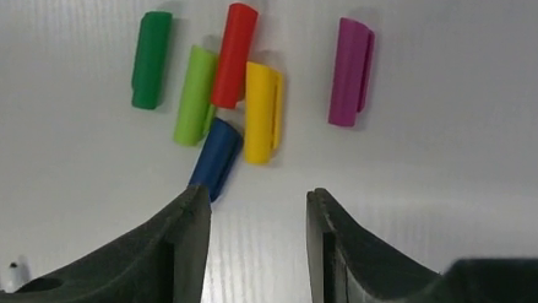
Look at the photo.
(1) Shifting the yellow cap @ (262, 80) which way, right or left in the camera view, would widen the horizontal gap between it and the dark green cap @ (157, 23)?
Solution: right
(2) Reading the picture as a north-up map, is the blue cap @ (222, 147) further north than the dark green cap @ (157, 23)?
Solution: no
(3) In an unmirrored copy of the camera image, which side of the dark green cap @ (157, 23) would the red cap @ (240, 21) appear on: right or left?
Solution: right
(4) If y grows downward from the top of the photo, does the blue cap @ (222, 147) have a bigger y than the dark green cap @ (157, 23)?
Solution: yes
